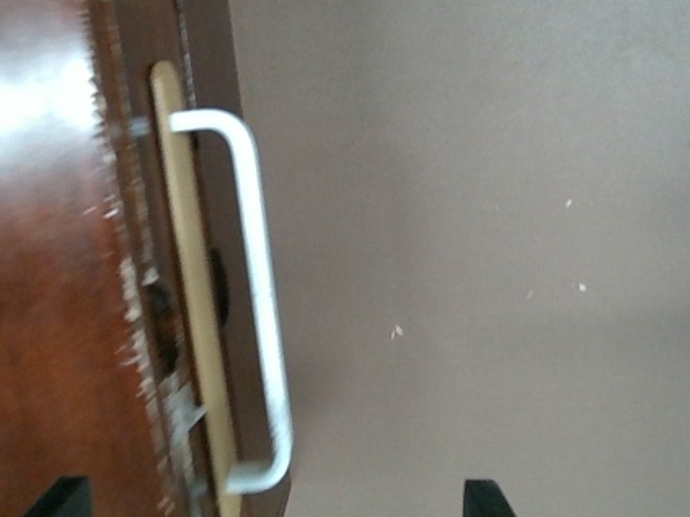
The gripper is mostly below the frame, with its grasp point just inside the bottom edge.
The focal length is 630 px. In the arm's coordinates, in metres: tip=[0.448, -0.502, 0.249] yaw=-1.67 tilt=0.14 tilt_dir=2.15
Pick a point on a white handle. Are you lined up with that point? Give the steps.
White handle: pixel (248, 478)
Spot straight below the gripper: (344, 298)
Gap right in the picture ≈ -0.032 m
Gap up in the picture ≈ -0.045 m
Picture right, in the arm's axes = (cos(yaw), sin(yaw)) = (cos(-1.67), sin(-1.67)) = (-0.099, -0.995)
Picture up, in the arm's axes = (-sin(yaw), cos(yaw)) = (0.995, -0.099)
Move = gap right × picture right + gap up × picture up = -0.032 × (-0.099, -0.995) + (-0.045) × (0.995, -0.099) = (-0.042, 0.036) m
Goal = tip + move = (0.448, -0.502) + (-0.042, 0.036) = (0.406, -0.466) m
Distance to move = √((-0.042)² + 0.036²) = 0.055 m
Lined up (within 0.02 m)? 0.055 ≥ 0.02, so no
